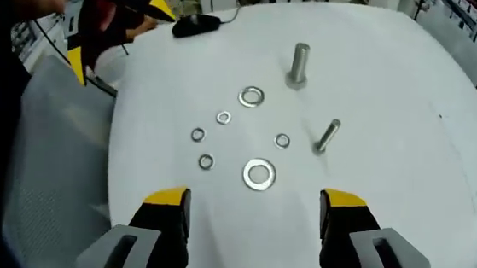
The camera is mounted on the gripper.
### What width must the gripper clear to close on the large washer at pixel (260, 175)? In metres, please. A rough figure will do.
0.03 m

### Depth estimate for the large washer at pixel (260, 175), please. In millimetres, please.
184 mm

